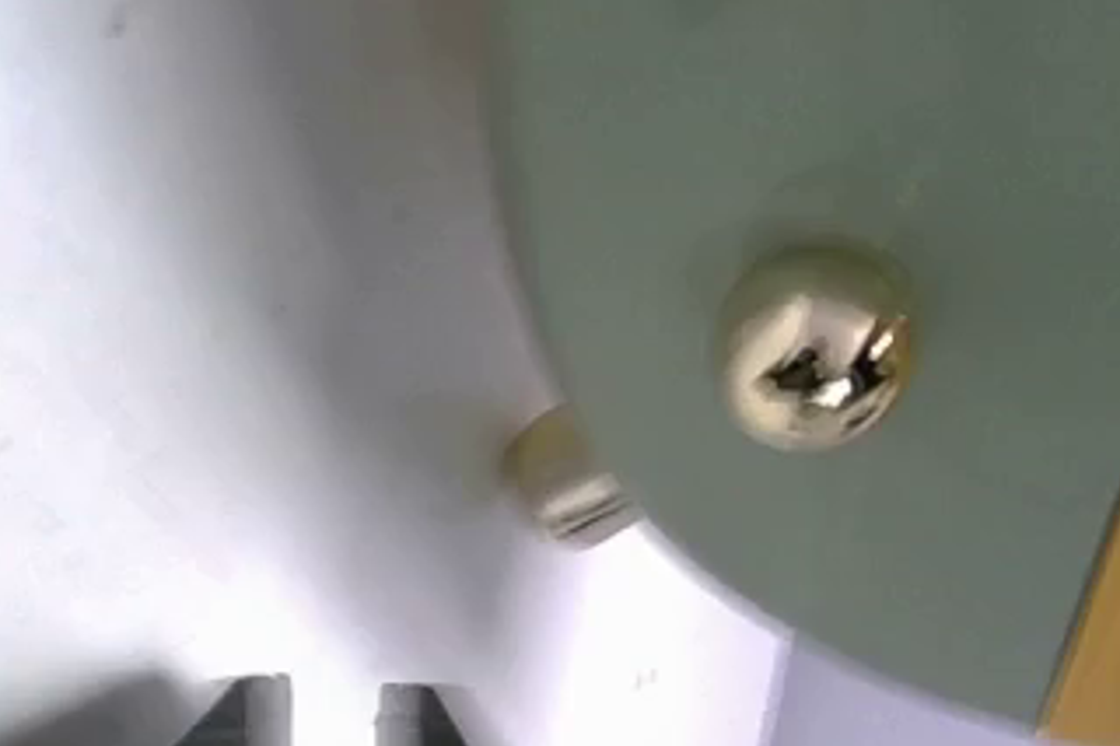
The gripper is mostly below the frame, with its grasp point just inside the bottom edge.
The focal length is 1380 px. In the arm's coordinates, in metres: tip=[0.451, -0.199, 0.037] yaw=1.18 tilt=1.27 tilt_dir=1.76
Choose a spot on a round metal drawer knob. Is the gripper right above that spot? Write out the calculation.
Round metal drawer knob: pixel (813, 348)
Spot straight below the gripper: (184, 686)
Offset right in the image ≈ 0.031 m
Offset up in the image ≈ 0.037 m
Image right, in the arm's axes = (cos(yaw), sin(yaw)) = (cos(1.18), sin(1.18)) = (0.381, 0.925)
Image up, in the arm's axes = (-sin(yaw), cos(yaw)) = (-0.925, 0.381)
Move = offset right * image right + offset up * image up = 0.031 * (0.381, 0.925) + 0.037 * (-0.925, 0.381) = (-0.022, 0.043) m
Target = tip + move = (0.451, -0.199) + (-0.022, 0.043) = (0.429, -0.156) m
Distance to move = sqrt((-0.022)^2 + 0.043^2) = 0.048 m
Lined up (within 0.02 m)? 0.048 >= 0.02, so no
